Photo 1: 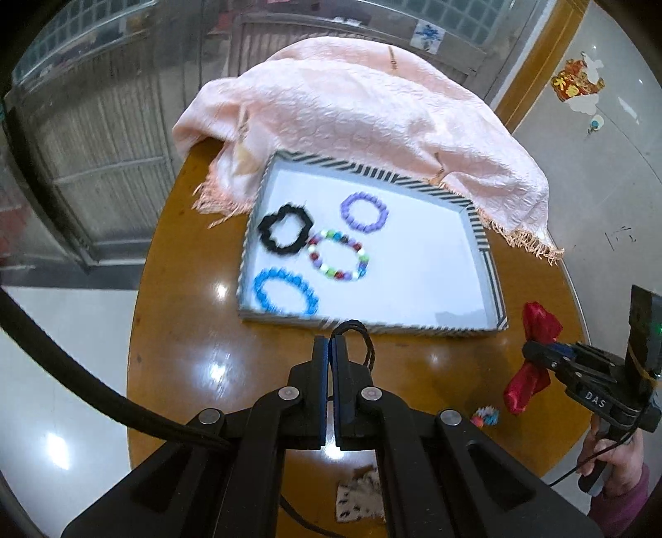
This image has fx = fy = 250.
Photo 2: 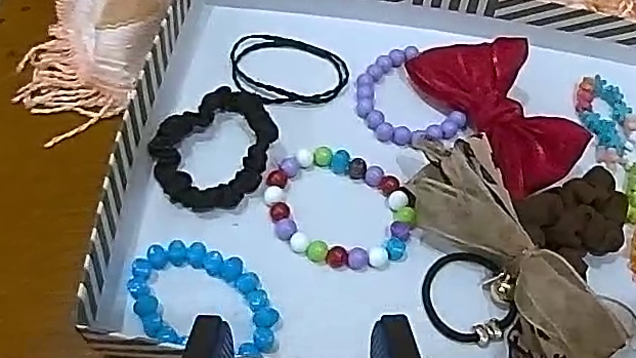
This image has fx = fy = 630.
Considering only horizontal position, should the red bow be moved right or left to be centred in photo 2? left
